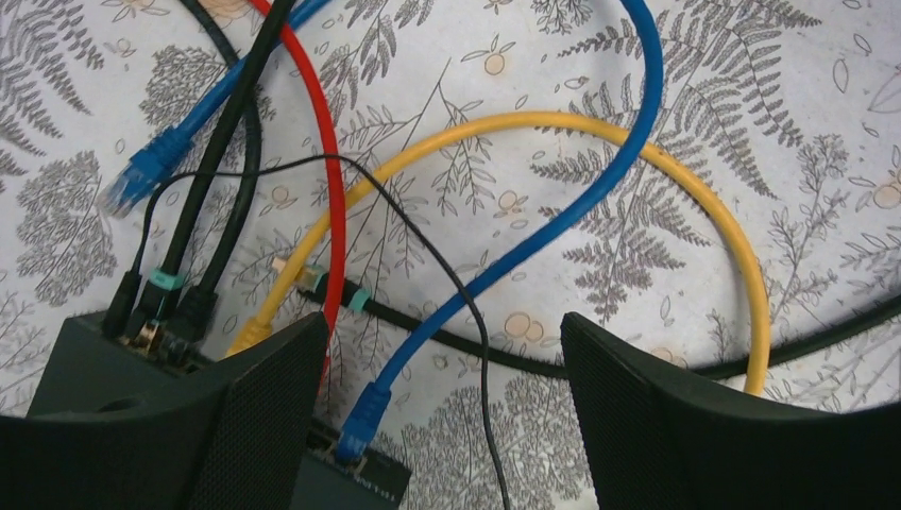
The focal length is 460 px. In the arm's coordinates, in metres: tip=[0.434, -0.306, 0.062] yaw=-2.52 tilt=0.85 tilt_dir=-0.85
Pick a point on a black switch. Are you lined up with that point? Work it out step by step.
Black switch: at (90, 367)
Where the gripper would land if lowered vertically: (451, 310)
Error right in the picture: about -0.150 m
Error up in the picture: about -0.028 m
Picture right, in the arm's axes = (cos(yaw), sin(yaw)) = (cos(-2.52), sin(-2.52)) = (-0.813, -0.582)
Picture up, in the arm's axes = (-sin(yaw), cos(yaw)) = (0.582, -0.813)
Move = error right * picture right + error up * picture up = -0.150 * (-0.813, -0.582) + (-0.028) * (0.582, -0.813) = (0.106, 0.110) m
Target = tip + move = (0.434, -0.306) + (0.106, 0.110) = (0.540, -0.196) m
Distance to move = sqrt(0.106^2 + 0.110^2) = 0.153 m
Lined up (within 0.02 m)? 0.153 >= 0.02, so no
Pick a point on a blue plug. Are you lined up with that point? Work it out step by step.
Blue plug: at (356, 420)
Where the gripper would land if lowered vertically: (451, 310)
Error right in the picture: about -0.038 m
Error up in the picture: about -0.046 m
Picture right, in the arm's axes = (cos(yaw), sin(yaw)) = (cos(-2.52), sin(-2.52)) = (-0.813, -0.582)
Picture up, in the arm's axes = (-sin(yaw), cos(yaw)) = (0.582, -0.813)
Move = error right * picture right + error up * picture up = -0.038 * (-0.813, -0.582) + (-0.046) * (0.582, -0.813) = (0.004, 0.060) m
Target = tip + move = (0.434, -0.306) + (0.004, 0.060) = (0.438, -0.246) m
Distance to move = sqrt(0.004^2 + 0.060^2) = 0.060 m
Lined up (within 0.02 m)? 0.060 >= 0.02, so no
